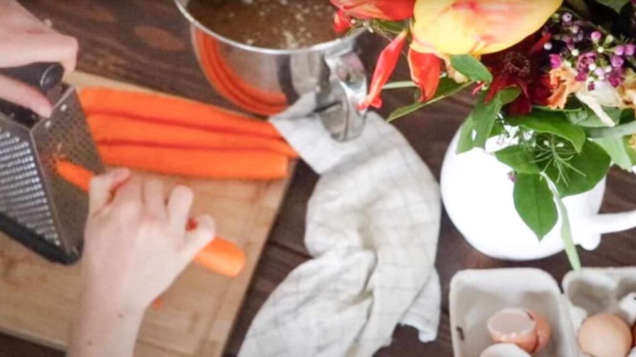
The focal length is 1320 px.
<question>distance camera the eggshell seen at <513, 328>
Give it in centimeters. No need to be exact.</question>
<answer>103</answer>
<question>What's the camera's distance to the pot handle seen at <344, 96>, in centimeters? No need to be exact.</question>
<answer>113</answer>
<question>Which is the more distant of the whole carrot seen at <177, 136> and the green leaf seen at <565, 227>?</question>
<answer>whole carrot</answer>
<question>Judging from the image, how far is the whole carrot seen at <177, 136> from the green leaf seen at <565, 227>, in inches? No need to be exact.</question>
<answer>16</answer>
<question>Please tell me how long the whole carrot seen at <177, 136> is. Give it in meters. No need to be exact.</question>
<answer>0.19</answer>
